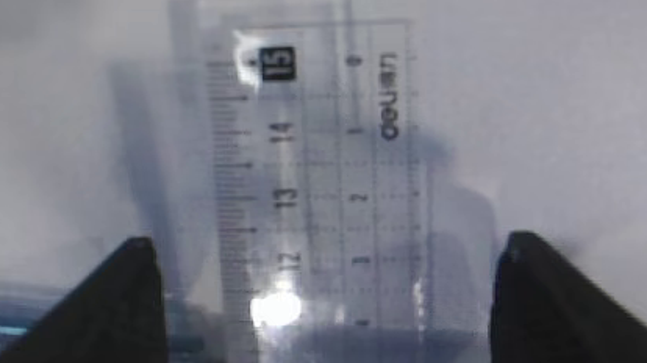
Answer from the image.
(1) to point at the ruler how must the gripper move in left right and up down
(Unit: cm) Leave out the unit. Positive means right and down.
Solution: [-0.1, -2.8]
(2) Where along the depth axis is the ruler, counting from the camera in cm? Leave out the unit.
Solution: 11.0
